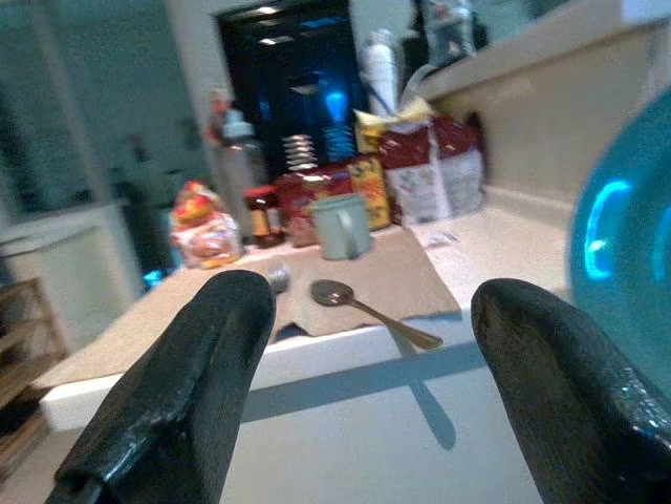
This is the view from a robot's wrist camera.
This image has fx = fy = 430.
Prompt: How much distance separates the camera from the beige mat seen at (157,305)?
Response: I'd say 22.8 inches.

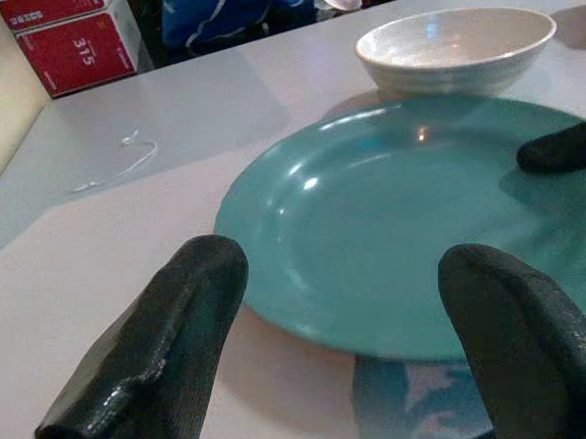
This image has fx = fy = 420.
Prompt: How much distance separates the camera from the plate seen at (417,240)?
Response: I'd say 9.0 inches.

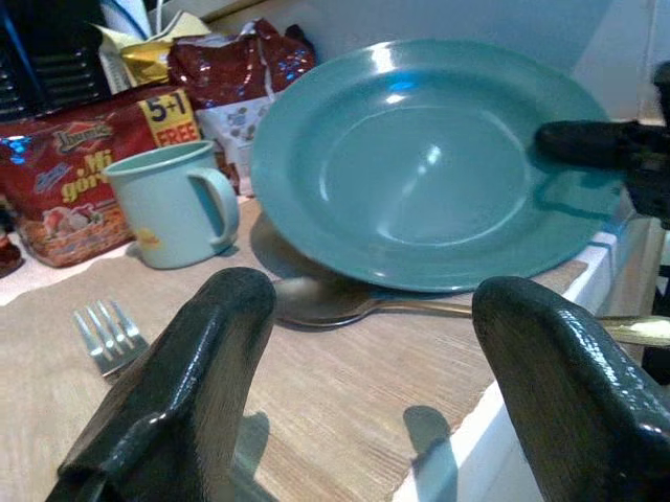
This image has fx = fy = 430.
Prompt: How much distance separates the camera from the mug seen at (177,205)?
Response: I'd say 11.7 inches.

